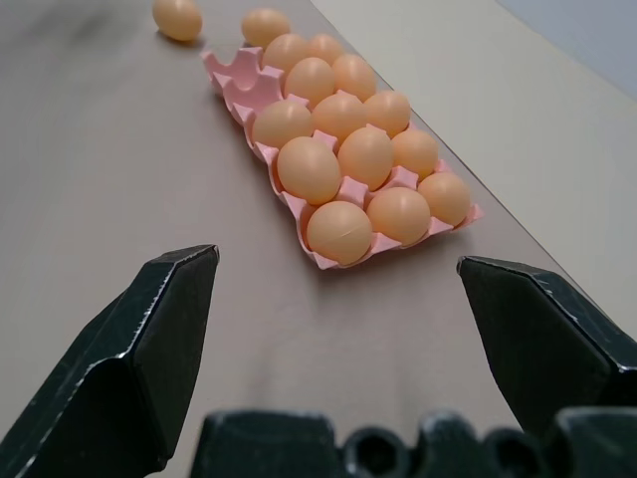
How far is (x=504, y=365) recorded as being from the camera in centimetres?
8.2

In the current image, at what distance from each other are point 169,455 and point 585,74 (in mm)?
725

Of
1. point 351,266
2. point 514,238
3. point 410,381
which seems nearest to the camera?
point 410,381

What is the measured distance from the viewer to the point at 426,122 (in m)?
0.40

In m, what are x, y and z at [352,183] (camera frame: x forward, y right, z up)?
(0.263, 0.026, 0.036)

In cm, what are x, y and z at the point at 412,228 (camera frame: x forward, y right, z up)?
(24.6, 6.2, 0.6)

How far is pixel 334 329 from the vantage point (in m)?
0.23

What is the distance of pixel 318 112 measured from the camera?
0.30 m

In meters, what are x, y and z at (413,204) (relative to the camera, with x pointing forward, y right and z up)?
(0.248, 0.063, 0.021)

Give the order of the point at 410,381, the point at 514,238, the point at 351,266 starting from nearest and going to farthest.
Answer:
the point at 410,381 → the point at 351,266 → the point at 514,238

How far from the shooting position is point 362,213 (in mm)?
237

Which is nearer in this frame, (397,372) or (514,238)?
(397,372)

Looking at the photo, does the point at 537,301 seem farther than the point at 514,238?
No

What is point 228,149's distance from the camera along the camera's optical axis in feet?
1.01

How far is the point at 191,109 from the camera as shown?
0.33 meters

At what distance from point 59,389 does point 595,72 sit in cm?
75.9

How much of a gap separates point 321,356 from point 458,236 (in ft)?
0.50

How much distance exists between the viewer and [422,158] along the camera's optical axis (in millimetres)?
288

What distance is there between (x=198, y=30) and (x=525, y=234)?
1.159 feet

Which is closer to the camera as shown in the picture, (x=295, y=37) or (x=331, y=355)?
(x=331, y=355)

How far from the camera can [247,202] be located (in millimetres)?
280

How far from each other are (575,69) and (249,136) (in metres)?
0.56

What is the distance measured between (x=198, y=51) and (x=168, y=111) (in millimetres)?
103
